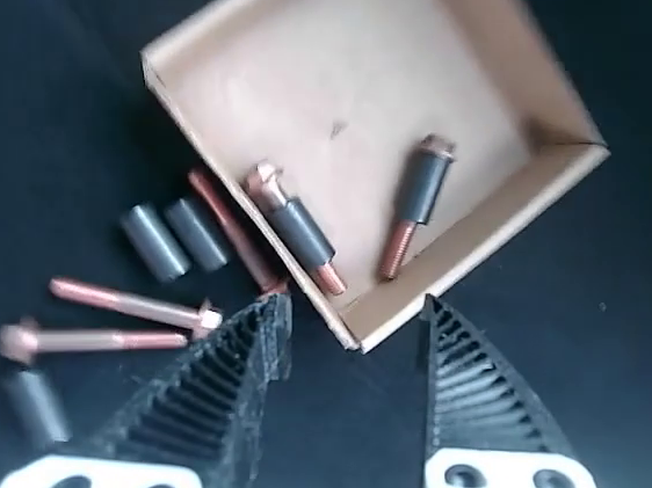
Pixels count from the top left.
Please compute the straight-line distance between the bolt located at (x=229, y=227) and point (x=479, y=60).
Answer:
16.3cm
Measure point (x=370, y=358) to the open cardboard box located at (x=335, y=63), straight line.
Answer:
About 16.0cm, straight-line.
What's the 3D distance point (x=29, y=248) to point (x=92, y=363)?
Answer:
I get 6.3cm.
Need depth of the bolt located at (x=229, y=227) from the camera.
Answer:
Around 25.8cm.
Could you estimate how far point (x=93, y=60) is from the camera?
Answer:
Its depth is about 24.9cm.
Compute the norm of the vector from point (x=348, y=90) to point (x=93, y=60).
Answer:
About 12.4cm apart.
